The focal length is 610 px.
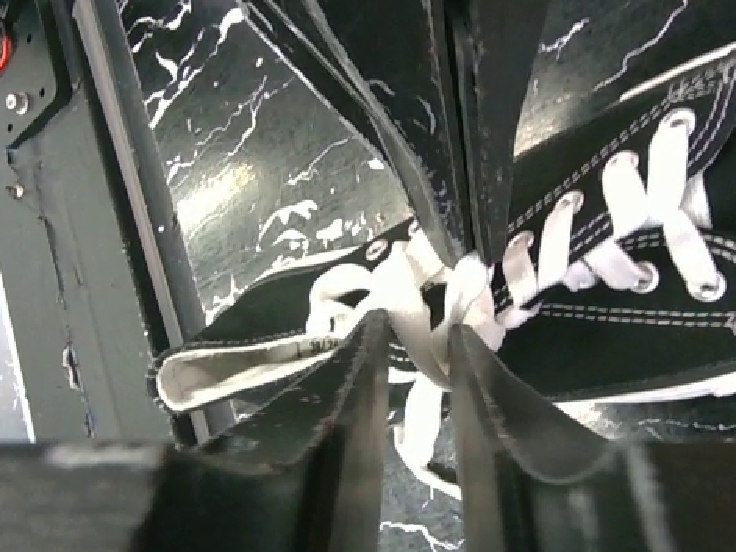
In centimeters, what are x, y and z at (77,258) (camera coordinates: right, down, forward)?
(-16.9, -1.0, 37.0)

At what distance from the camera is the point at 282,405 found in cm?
9.4

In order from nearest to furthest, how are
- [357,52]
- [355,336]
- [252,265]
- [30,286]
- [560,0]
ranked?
[357,52] < [355,336] < [560,0] < [252,265] < [30,286]

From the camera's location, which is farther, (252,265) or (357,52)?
(252,265)

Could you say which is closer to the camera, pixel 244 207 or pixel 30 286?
pixel 244 207

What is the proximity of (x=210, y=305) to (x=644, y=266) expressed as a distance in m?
0.21

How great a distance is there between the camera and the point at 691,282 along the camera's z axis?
0.15 metres

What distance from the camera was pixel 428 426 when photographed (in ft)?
0.56

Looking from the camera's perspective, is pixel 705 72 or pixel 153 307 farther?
pixel 153 307

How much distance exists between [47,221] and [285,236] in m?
0.19

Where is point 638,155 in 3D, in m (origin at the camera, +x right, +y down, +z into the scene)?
(0.070, -0.031, 0.151)

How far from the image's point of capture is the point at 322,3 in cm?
7.5

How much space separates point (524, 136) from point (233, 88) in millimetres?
155

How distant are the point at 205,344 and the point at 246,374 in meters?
0.02

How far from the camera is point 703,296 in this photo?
152 millimetres

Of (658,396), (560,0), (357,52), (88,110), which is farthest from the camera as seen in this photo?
(88,110)

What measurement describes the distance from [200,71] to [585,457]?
0.30 metres

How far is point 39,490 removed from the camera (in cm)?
3.5

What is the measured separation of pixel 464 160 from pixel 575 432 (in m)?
0.06

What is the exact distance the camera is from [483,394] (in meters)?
0.10

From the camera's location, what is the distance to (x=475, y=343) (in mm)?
125

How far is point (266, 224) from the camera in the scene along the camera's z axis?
28.9 cm

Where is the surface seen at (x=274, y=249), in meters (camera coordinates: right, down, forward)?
(-0.042, -0.012, 0.285)
